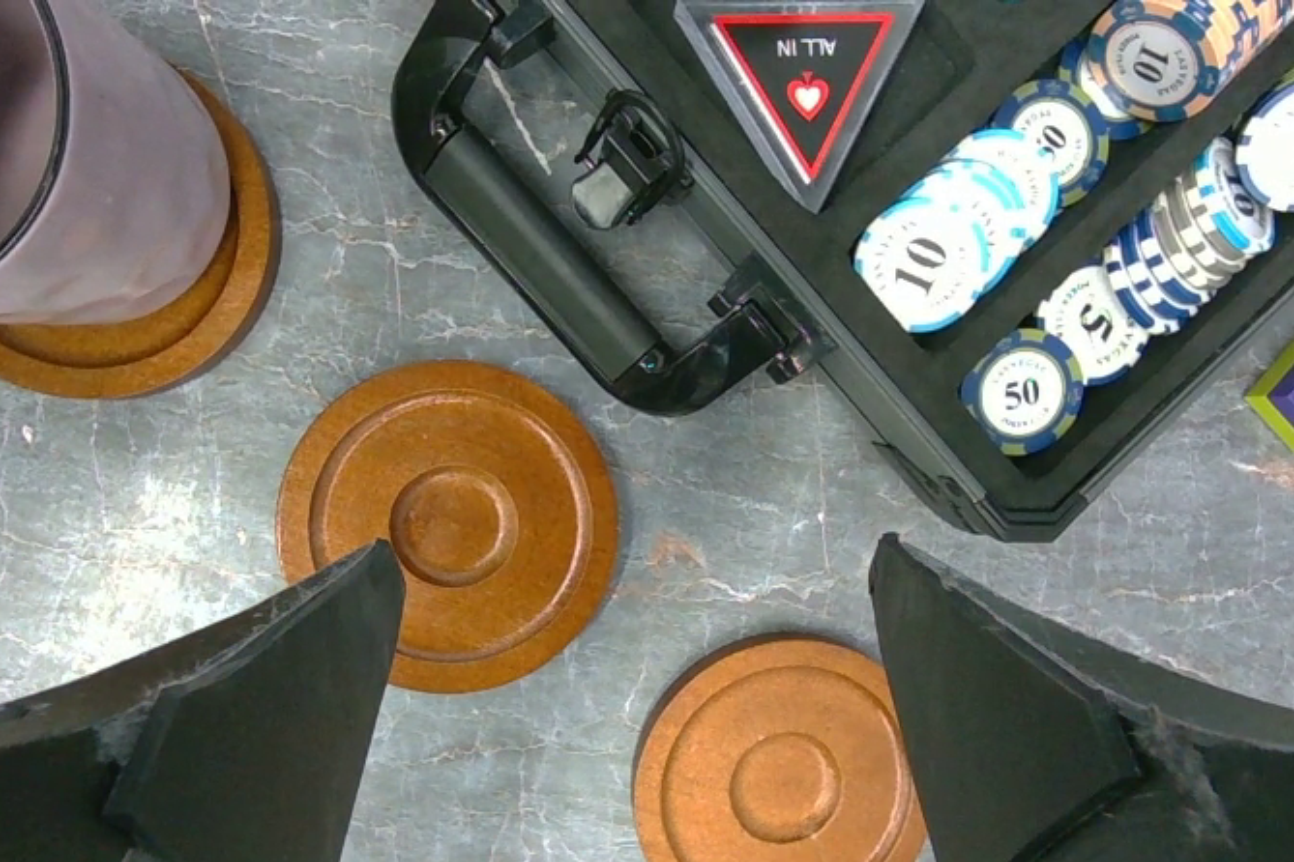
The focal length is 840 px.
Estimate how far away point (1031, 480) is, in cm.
25.3
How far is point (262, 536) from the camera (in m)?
0.275
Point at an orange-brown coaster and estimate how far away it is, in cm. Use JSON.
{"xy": [445, 462], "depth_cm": 27.2}
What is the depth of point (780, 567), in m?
0.297
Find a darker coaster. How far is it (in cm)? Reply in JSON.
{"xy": [120, 358], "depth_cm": 25.7}
